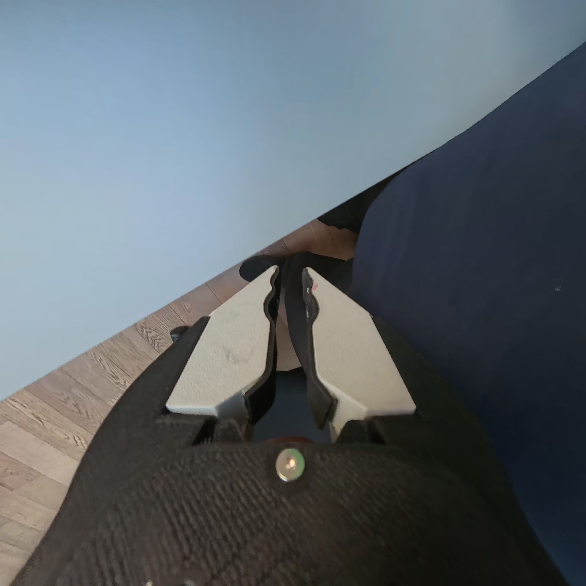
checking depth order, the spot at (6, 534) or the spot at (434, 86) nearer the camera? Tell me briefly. The nearer one is the spot at (434, 86).
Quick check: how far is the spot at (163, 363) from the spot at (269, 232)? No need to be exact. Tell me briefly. I get 4 in.
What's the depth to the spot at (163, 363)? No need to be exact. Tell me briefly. That's 3 in.
